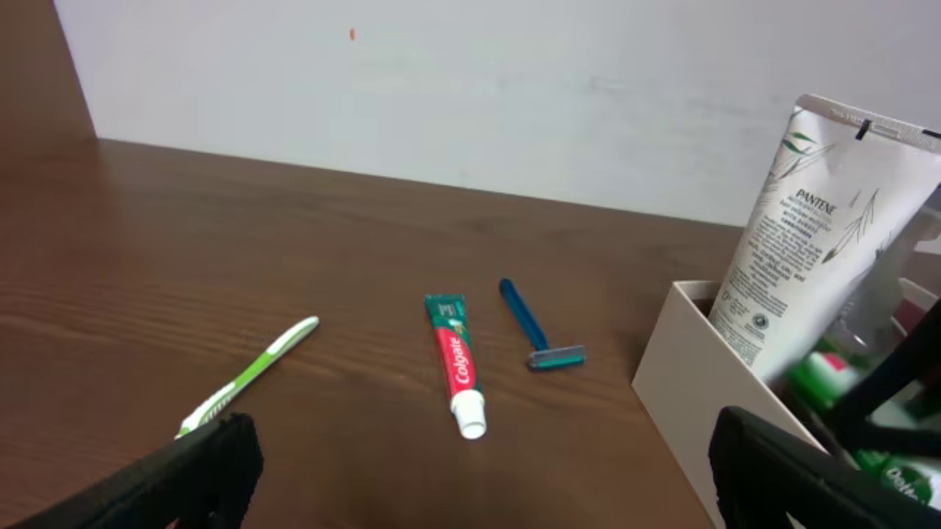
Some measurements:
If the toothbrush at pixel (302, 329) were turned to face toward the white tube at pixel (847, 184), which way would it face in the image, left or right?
right
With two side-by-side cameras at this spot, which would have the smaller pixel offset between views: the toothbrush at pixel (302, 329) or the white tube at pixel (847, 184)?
the toothbrush
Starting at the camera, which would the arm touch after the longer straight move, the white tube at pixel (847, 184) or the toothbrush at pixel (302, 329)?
the toothbrush
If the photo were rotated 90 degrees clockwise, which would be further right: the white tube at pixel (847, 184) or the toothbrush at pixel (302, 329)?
the white tube
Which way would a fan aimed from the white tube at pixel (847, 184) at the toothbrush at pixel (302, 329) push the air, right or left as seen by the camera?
left
